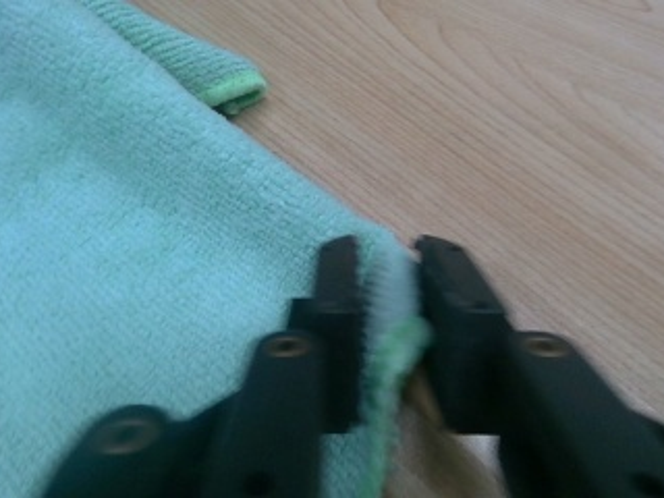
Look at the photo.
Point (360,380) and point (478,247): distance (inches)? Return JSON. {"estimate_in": 2}
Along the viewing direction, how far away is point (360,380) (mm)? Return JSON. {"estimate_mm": 77}
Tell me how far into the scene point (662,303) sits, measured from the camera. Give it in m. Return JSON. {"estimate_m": 0.11}
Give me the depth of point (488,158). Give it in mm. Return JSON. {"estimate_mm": 133}
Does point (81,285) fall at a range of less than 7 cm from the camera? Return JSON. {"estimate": false}
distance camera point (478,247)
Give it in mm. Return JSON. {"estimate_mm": 120}
